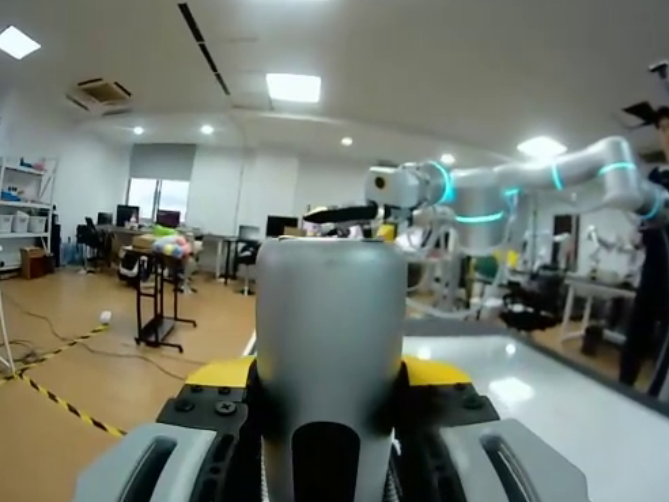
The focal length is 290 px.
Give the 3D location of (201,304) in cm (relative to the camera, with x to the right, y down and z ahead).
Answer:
(-160.9, 66.4, 321.6)

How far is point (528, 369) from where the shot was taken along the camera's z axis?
0.426 metres

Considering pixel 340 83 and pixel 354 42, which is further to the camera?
pixel 340 83

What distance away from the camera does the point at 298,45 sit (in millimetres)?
2100

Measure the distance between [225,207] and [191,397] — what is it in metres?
5.041

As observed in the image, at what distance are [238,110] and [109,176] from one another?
2.972m

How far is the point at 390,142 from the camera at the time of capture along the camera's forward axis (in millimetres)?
4233

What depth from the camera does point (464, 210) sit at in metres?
0.533

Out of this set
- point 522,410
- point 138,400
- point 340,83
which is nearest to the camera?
point 522,410

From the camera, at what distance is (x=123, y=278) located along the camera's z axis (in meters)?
3.452

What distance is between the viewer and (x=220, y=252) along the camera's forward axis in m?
4.727

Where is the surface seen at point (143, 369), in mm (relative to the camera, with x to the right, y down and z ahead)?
(-1255, 805, 1486)

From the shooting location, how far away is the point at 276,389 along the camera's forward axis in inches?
3.26

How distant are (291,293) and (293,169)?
4.975m

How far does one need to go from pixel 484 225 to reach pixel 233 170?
15.839 ft

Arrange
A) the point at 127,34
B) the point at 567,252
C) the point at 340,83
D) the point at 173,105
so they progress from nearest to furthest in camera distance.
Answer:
the point at 127,34 → the point at 340,83 → the point at 173,105 → the point at 567,252

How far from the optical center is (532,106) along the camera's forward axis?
7.847 feet

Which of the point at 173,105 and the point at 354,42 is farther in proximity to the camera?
the point at 173,105

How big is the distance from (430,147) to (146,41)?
13.772ft

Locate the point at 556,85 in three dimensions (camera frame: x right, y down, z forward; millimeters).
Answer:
(2194, -1580, 1827)

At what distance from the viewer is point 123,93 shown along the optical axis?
8.591 ft

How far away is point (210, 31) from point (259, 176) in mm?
3009

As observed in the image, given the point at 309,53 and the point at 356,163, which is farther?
the point at 356,163
